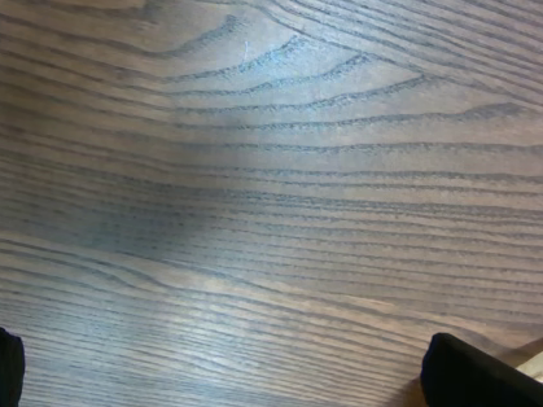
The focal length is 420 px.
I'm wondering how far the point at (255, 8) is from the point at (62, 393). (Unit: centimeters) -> approximately 22.5 centimetres
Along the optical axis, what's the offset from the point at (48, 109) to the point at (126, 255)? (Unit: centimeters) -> approximately 2.9 centimetres
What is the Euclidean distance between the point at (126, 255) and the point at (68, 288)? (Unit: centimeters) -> approximately 3.5 centimetres
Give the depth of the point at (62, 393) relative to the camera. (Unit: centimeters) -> approximately 22.3 centimetres
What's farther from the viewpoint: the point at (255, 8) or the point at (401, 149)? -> the point at (401, 149)
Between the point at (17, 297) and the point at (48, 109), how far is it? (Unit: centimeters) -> approximately 9.8 centimetres
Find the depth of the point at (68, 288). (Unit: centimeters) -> approximately 20.4 centimetres
